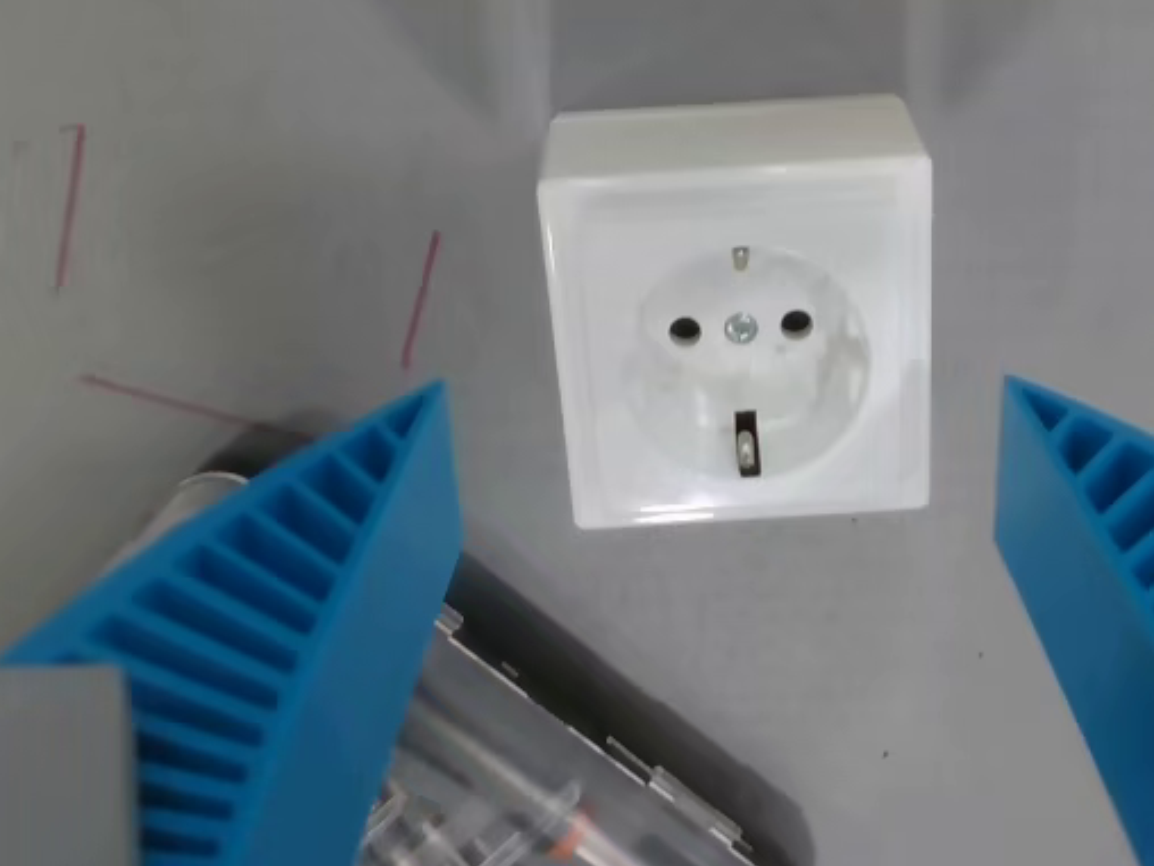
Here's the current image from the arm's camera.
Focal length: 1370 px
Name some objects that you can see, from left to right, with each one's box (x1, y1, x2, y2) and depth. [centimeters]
1. white cylindrical object: [107, 471, 248, 568]; 26.8 cm
2. white power socket: [538, 98, 931, 527]; 22.9 cm

